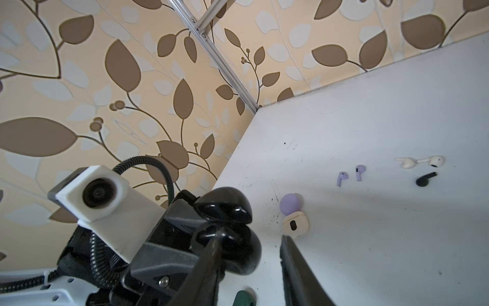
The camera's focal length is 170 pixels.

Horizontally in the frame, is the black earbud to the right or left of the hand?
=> right
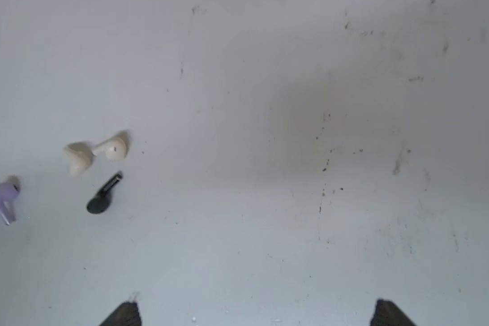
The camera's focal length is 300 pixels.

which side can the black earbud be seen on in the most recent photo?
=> left
